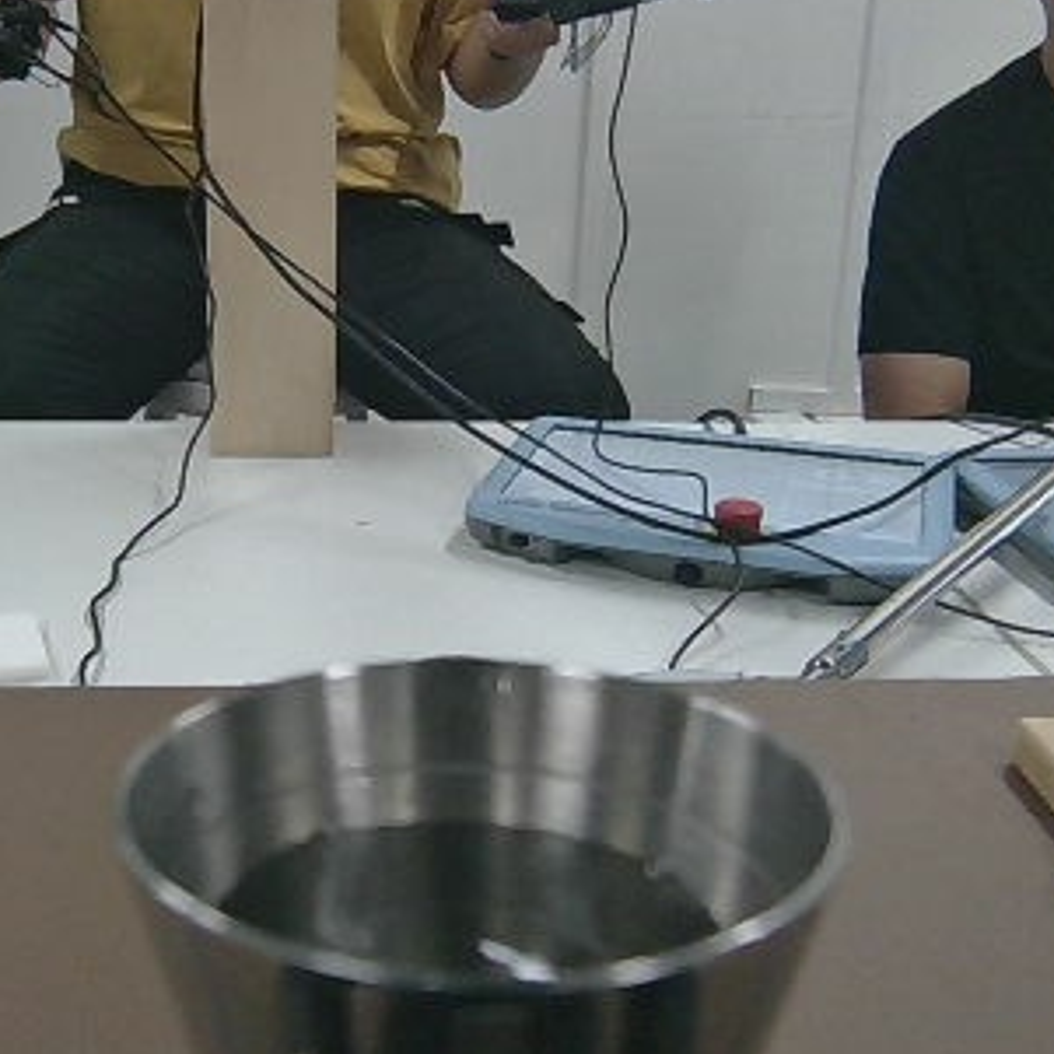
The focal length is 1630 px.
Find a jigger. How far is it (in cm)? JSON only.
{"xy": [481, 908], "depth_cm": 13.2}
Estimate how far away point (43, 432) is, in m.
1.282
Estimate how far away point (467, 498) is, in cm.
114.2
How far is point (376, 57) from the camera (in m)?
1.608
